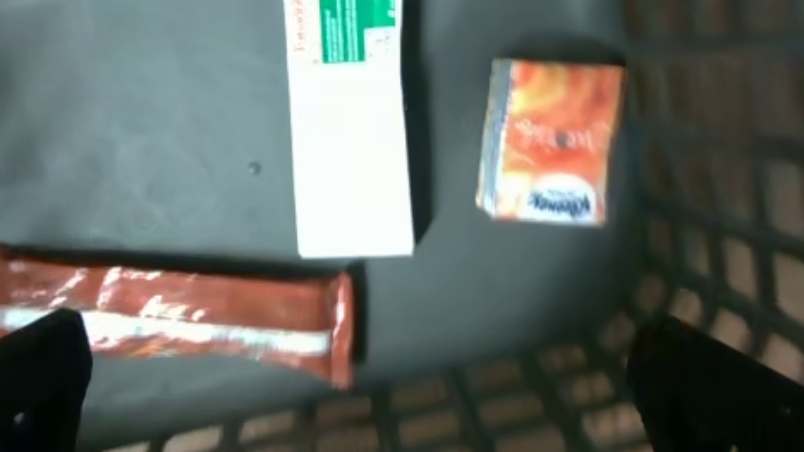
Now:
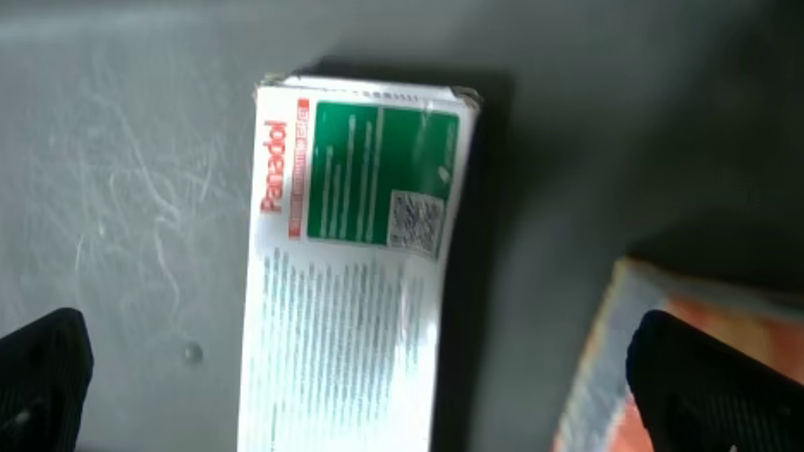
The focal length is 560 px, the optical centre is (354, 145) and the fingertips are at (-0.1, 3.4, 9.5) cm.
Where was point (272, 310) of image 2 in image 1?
[309, 107]
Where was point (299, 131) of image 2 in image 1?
[310, 3]
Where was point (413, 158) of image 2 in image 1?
[374, 9]
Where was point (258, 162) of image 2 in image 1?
[289, 25]
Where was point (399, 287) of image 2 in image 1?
[377, 82]
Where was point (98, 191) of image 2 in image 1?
[182, 74]
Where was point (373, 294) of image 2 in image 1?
[363, 89]
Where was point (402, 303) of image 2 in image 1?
[380, 90]
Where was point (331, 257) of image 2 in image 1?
[337, 72]
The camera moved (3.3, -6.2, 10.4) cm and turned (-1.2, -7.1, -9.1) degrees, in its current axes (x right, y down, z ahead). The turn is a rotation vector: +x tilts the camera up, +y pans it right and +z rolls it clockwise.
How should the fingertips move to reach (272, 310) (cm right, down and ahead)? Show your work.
In image 1: (309, 107)
Lens distortion: small
With the camera's turn undone = (309, 107) rotated by (1.2, 7.1, 9.1) degrees = (386, 94)
Shift in y = 94 - 310 = -216 px
Pixels from centre = 94 - 145 = -51 px
Depth = (focal length * move down - pixels from centre * move ahead) / shift = (560 * (-6.2) - (-51) * 10.4) / (-216) = (-3472 - (-530.4)) / (-216) = -2941.6 / (-216) = 13.6 cm
Right of the camera = (x - centre x) * depth / focal length = (272 - 354) * 13.6 / 560 = -2.0 cm
Down from the camera = (y - centre y) * depth / focal length = (310 - 145) * 13.6 / 560 = 4.0 cm
From the fingertips = (right, down, depth) - fingertips = (-2.0, 4.0, 13.6) - (-0.1, 3.4, 9.5) = (-1.9, 0.6, 4.1) cm
Between the fingers? no
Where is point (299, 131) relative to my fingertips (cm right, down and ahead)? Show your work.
In image 1: (310, 3)
Lens distortion: small
With the camera's turn undone = (310, 3) rotated by (1.2, 7.1, 9.1) degrees = (403, -9)
Shift in y = -9 - 131 = -140 px
Pixels from centre = -9 - 145 = -154 px
Depth = (focal length * move down - pixels from centre * move ahead) / shift = (560 * (-6.2) - (-154) * 10.4) / (-140) = (-3472 - (-1601.6)) / (-140) = -1870.4 / (-140) = 13.4 cm
Right of the camera = (x - centre x) * depth / focal length = (299 - 354) * 13.4 / 560 = -1.3 cm
Down from the camera = (y - centre y) * depth / focal length = (131 - 145) * 13.4 / 560 = -0.3 cm
From the fingertips = (right, down, depth) - fingertips = (-1.3, -0.3, 13.4) - (-0.1, 3.4, 9.5) = (-1.2, -3.7, 3.9) cm
Between the fingers? no
